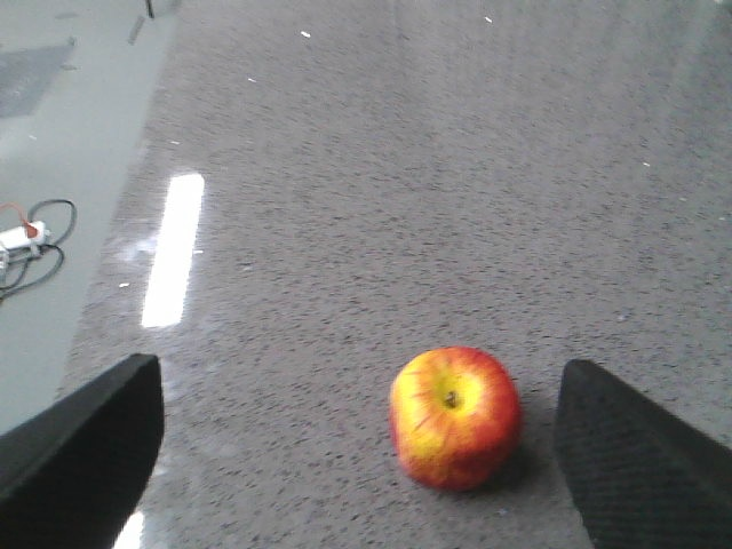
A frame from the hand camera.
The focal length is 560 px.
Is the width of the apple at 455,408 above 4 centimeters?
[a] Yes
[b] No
[a]
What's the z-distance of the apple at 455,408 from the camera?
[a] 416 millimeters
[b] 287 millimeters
[b]
